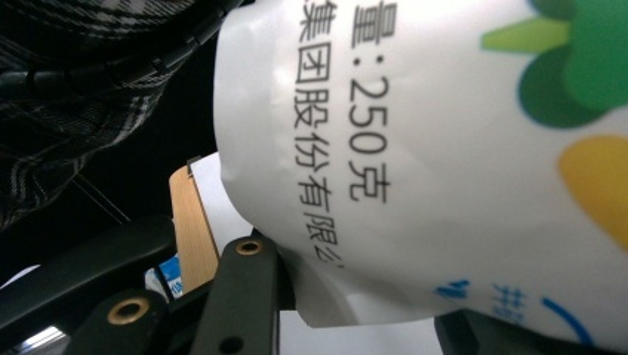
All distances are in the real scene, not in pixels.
Distance (point 188,280, point 212,253): 2.9 centimeters
point 67,286 compared to point 188,280, nearer: point 188,280
point 528,188 camera depth: 4.4 centimeters
point 212,253 vs point 58,321 farther: point 58,321
